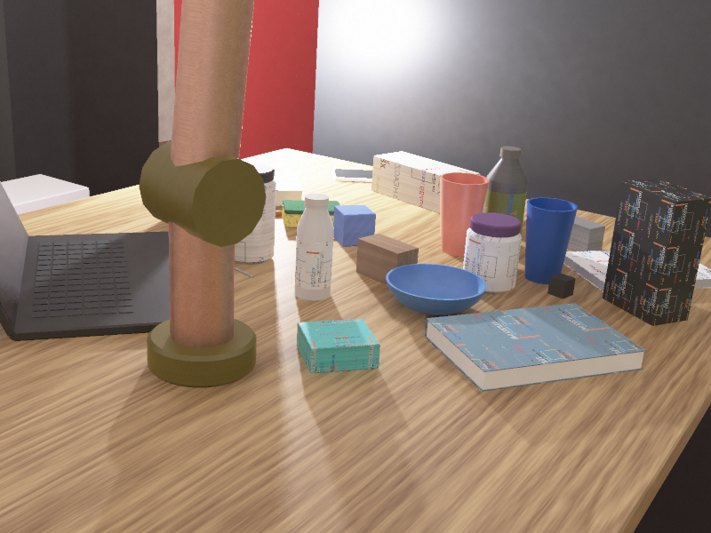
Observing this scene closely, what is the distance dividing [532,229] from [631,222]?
13.7 cm

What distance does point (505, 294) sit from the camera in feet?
3.880

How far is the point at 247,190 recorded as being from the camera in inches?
33.59

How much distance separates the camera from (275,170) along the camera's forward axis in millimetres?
1631

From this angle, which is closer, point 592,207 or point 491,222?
point 491,222

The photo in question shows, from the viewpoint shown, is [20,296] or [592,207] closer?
[20,296]

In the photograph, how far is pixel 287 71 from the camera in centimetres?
262.8

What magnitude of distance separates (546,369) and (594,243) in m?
0.469

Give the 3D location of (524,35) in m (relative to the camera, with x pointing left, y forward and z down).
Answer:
(-0.322, 1.688, -0.440)

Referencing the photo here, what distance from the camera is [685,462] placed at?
5.684ft

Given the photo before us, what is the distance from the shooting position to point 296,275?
1126 millimetres

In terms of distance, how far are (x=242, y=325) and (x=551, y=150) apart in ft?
3.146

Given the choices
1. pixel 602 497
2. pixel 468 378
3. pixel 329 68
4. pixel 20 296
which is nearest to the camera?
pixel 602 497

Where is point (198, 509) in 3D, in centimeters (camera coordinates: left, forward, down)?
(12.4, 70.3, 19.2)

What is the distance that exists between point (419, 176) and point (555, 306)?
515 mm

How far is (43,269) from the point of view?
44.60 inches

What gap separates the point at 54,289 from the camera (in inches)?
42.30
